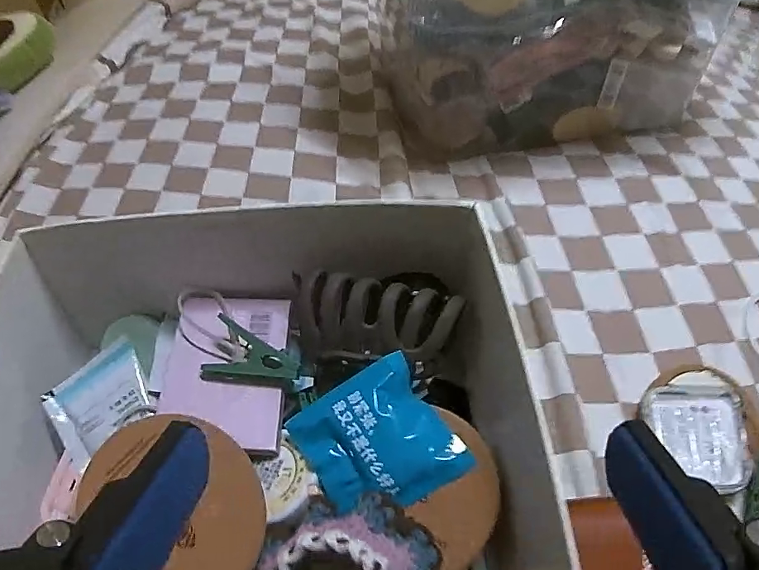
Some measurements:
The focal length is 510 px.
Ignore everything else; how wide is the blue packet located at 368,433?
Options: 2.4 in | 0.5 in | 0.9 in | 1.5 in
2.4 in
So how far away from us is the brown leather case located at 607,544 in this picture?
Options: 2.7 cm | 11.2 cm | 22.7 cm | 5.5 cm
22.7 cm
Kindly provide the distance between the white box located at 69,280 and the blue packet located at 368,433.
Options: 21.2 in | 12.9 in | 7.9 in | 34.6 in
7.9 in
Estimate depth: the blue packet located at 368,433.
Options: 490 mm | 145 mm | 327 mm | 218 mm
218 mm
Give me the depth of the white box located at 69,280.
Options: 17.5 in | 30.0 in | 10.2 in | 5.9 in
10.2 in
